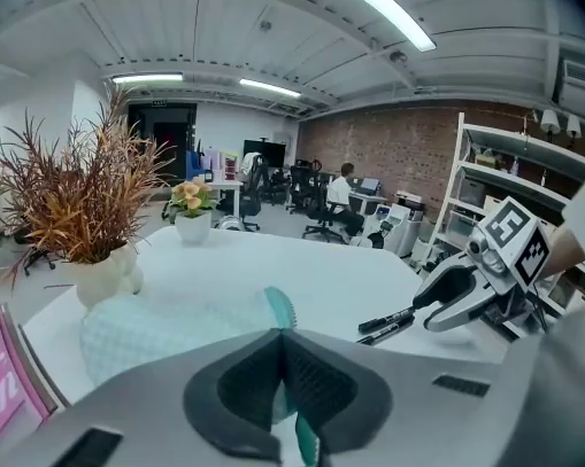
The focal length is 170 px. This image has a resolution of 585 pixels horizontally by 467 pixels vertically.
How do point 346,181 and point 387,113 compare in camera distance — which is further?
point 387,113

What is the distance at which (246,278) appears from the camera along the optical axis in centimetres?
29.1

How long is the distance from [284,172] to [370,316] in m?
4.712

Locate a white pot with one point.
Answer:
(105, 275)

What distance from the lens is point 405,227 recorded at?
2.117m

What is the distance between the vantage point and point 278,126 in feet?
14.688

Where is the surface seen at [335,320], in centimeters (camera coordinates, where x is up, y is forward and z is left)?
(-12.4, 22.8, -6.3)

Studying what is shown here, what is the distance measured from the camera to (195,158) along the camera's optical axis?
1.503 metres

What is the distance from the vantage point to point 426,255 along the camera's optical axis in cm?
182.1

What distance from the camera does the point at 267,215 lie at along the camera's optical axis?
3.516m

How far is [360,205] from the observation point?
2.991m

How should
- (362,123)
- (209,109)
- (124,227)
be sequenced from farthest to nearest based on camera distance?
(209,109), (362,123), (124,227)

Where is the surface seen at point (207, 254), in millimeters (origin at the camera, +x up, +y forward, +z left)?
(-43, 344, 182)

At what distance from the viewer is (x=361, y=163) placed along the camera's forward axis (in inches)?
130.00

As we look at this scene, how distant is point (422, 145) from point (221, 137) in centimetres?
431.1

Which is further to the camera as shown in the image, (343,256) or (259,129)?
(259,129)

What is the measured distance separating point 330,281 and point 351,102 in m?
4.283

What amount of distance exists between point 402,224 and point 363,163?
1761 millimetres
